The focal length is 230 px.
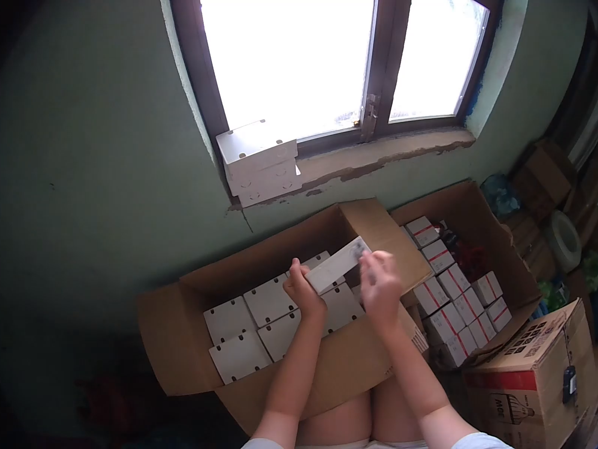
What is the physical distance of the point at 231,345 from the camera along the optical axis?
49.8 cm

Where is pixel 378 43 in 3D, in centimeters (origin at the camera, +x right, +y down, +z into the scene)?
(15.5, -37.7, 34.8)

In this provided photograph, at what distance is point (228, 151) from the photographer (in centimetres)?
39.0

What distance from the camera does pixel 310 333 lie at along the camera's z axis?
15.40 inches

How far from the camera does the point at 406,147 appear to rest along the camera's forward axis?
0.56 meters

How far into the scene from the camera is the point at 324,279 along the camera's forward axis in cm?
40.4

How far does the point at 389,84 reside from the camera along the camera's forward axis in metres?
0.45

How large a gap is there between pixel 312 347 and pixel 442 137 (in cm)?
68.5

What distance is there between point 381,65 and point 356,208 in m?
0.37

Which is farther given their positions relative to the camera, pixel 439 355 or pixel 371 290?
pixel 439 355

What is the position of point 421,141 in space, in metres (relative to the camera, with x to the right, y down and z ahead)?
(0.351, -0.244, 0.570)

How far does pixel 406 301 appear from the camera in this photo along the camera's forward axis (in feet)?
2.10

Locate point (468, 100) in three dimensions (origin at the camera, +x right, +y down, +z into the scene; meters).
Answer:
(0.556, -0.425, 0.534)

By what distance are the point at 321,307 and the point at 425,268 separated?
32.1 cm

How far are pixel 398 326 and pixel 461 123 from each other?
28.02 inches

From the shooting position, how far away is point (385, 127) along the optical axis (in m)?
0.56

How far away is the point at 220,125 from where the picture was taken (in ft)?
1.34

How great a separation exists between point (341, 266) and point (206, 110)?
1.281ft

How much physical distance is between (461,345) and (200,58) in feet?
3.53
